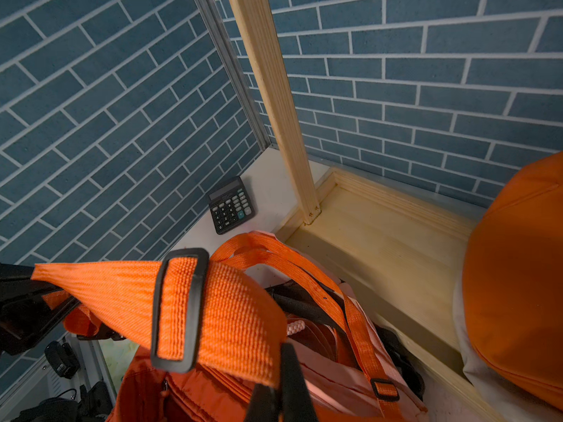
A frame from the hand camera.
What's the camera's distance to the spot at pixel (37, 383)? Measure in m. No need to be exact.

0.55 m

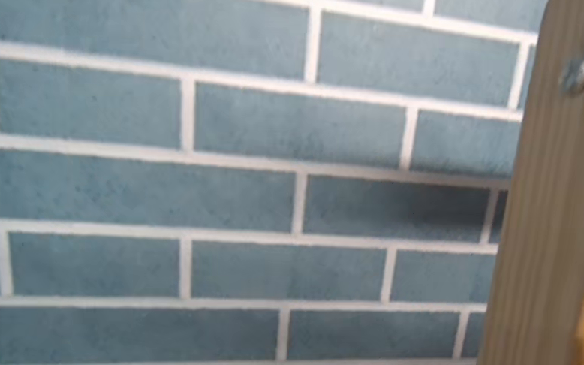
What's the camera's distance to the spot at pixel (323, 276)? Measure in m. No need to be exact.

0.31 m

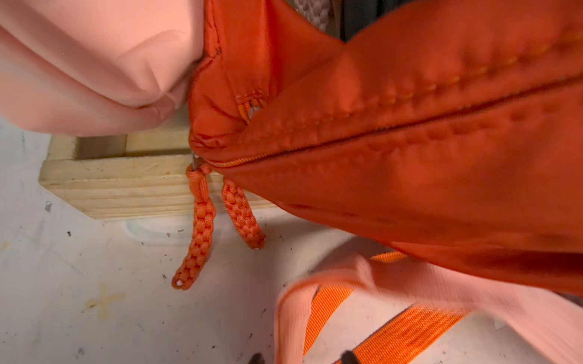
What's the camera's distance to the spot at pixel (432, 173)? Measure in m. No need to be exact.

0.06 m

